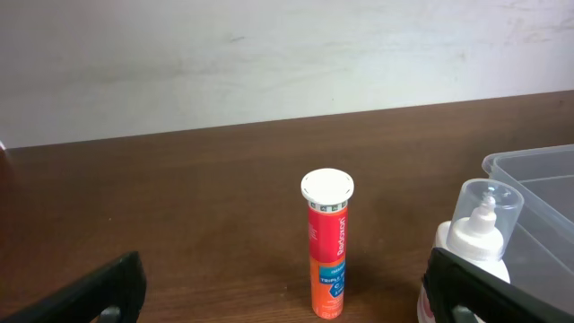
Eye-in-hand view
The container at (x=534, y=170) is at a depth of 0.27 m.
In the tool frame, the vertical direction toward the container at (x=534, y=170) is down.
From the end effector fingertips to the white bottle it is 0.15 m.
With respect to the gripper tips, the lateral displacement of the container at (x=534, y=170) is 0.23 m right.
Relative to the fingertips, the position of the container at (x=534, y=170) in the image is higher.
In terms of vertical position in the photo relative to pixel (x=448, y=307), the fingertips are further up.
